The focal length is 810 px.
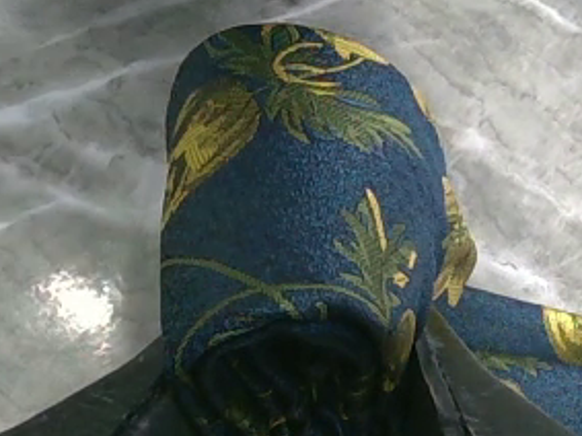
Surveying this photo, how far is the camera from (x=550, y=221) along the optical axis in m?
0.18

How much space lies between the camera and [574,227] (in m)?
0.18

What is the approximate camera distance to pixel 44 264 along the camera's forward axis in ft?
0.49

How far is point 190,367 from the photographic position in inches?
3.93

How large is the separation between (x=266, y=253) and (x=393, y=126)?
2.7 centimetres

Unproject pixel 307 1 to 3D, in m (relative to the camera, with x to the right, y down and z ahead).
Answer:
(0.004, -0.048, 0.181)

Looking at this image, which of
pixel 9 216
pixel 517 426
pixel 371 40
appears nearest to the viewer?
pixel 517 426

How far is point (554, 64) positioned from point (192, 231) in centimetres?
13.0

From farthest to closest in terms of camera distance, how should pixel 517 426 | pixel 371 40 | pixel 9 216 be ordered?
pixel 371 40 → pixel 9 216 → pixel 517 426

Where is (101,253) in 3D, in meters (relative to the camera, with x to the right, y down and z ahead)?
(-0.035, 0.007, 0.154)

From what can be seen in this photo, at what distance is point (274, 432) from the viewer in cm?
11.8

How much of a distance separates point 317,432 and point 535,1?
131mm

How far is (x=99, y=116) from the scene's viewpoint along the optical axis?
16.1cm

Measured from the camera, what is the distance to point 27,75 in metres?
0.16

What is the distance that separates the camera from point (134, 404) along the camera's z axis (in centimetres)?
9.5

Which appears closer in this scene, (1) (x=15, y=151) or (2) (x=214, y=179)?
(2) (x=214, y=179)

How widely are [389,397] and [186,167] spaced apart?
4.2 cm

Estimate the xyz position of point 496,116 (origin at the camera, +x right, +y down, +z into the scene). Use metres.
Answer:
(0.048, -0.024, 0.186)

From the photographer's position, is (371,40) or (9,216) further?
(371,40)

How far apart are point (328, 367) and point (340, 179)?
2.4 centimetres

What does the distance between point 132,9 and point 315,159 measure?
3.37 inches

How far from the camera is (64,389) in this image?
146mm

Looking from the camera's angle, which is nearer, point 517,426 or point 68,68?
point 517,426
